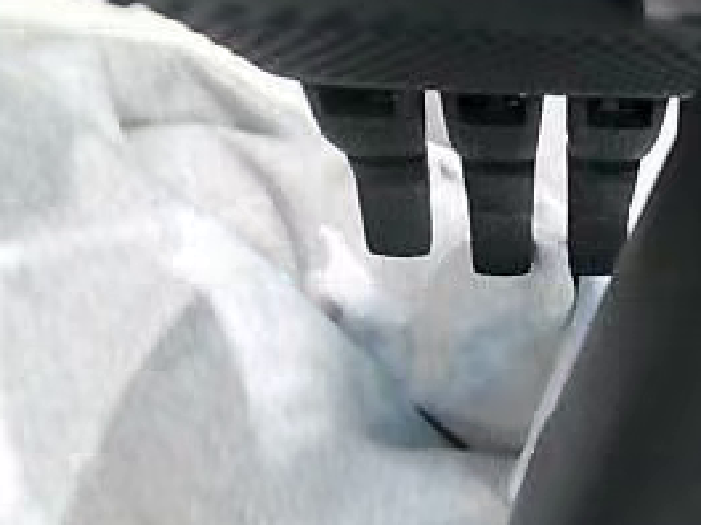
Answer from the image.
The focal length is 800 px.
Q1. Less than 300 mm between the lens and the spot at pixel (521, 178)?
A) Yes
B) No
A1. A)

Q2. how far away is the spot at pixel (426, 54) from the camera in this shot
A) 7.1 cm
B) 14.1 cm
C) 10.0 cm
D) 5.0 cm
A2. A)

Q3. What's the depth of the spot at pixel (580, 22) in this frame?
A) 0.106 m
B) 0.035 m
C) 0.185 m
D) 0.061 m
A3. D)

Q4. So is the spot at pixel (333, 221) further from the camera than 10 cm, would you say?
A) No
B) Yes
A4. B)

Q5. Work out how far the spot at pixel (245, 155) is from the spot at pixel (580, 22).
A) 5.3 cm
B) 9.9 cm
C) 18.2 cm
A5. C)

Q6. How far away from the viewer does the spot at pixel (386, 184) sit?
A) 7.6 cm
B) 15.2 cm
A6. B)

